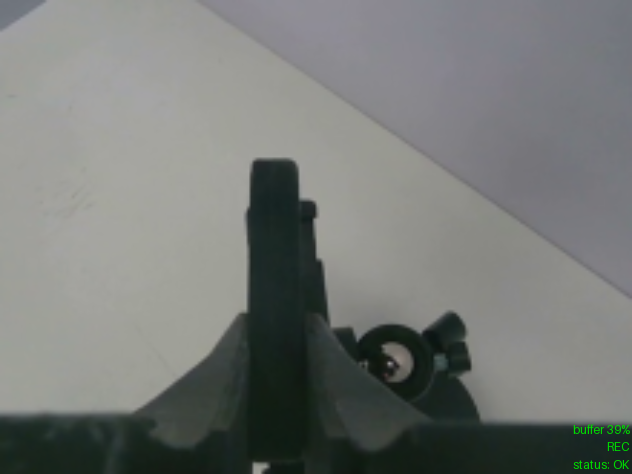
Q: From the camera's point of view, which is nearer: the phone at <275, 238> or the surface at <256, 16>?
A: The phone at <275, 238>
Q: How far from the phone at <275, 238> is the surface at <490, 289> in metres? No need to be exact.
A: About 0.28 meters
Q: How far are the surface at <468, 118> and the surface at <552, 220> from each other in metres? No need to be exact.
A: About 0.09 meters
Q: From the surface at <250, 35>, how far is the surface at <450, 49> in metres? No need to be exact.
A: About 0.25 meters
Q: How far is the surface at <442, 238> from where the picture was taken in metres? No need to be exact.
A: About 0.39 meters
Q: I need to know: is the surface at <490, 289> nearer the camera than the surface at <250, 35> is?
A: Yes
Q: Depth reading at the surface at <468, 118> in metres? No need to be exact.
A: About 0.36 meters
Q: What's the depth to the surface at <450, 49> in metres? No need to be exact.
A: About 0.33 meters
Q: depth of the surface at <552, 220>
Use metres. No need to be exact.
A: About 0.37 meters
